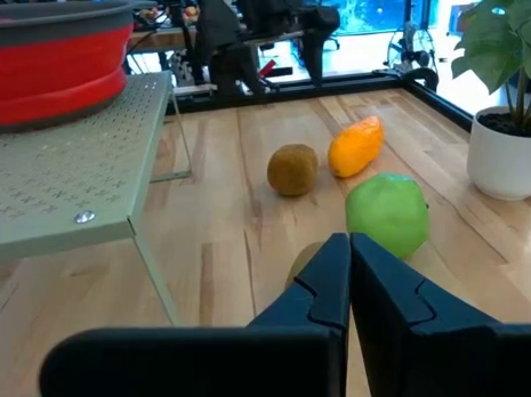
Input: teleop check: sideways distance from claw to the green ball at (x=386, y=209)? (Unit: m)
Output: right by 0.045
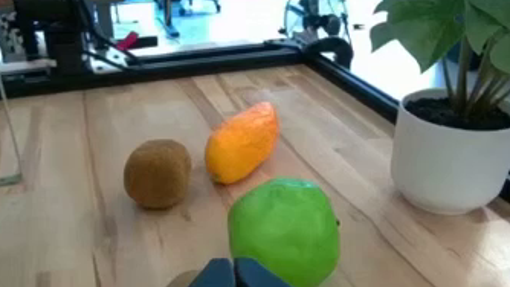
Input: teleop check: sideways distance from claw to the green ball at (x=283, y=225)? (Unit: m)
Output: right by 0.045
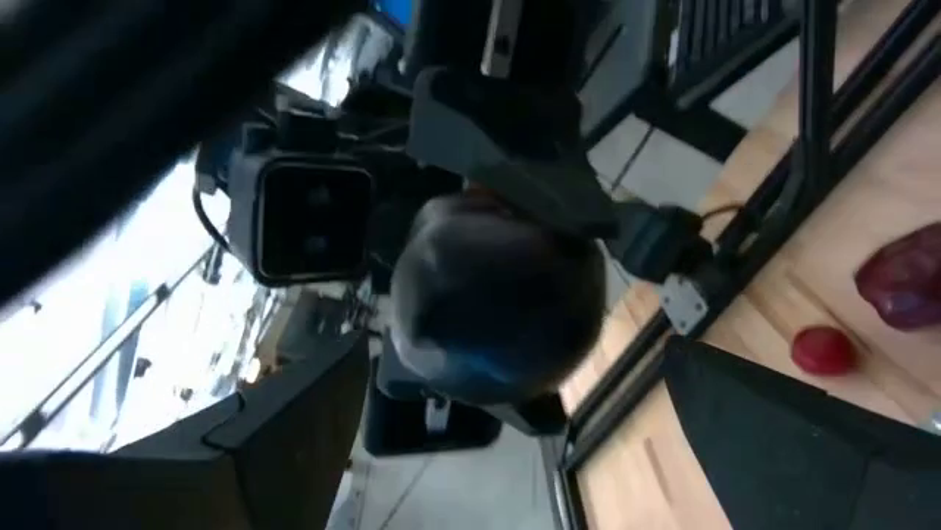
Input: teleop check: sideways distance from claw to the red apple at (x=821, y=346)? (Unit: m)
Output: right by 0.285
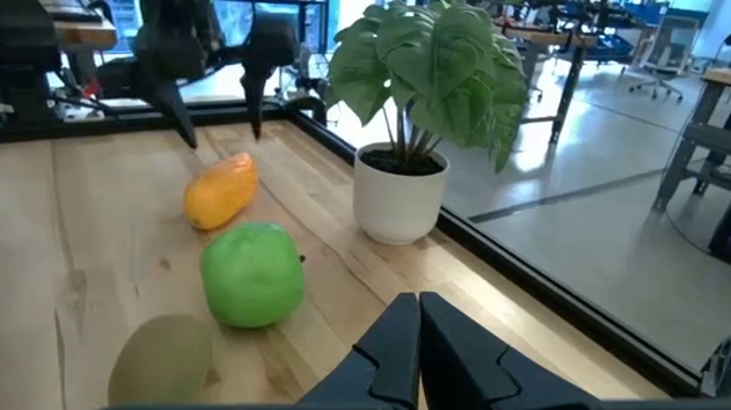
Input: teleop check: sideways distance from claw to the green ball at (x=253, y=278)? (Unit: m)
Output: left by 0.099
